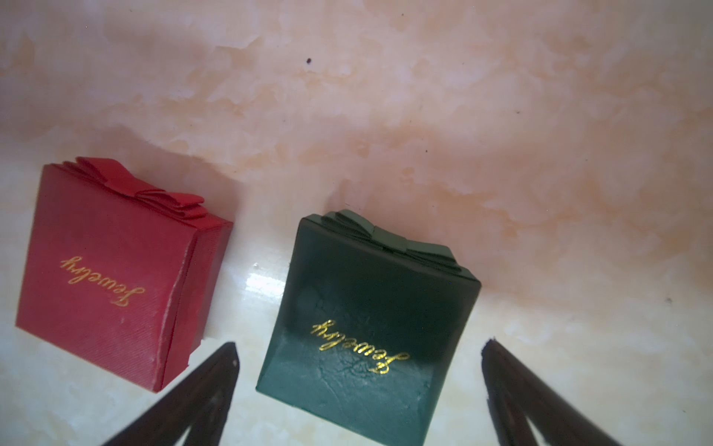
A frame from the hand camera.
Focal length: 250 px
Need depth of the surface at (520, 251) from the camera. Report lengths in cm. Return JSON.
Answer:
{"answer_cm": 13.7}
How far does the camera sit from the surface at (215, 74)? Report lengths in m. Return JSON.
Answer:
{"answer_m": 0.144}
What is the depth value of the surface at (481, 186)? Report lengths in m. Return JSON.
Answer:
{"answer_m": 0.136}
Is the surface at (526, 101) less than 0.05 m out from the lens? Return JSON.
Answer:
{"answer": false}
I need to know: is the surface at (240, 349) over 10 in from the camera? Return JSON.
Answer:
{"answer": false}
